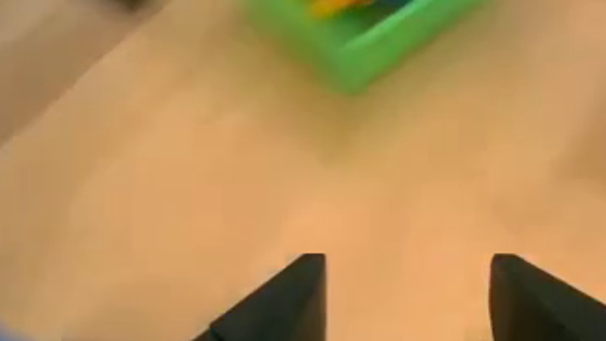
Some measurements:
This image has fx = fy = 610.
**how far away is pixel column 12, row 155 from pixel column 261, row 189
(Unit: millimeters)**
125

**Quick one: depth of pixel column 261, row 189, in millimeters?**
296

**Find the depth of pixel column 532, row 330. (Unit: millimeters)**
83

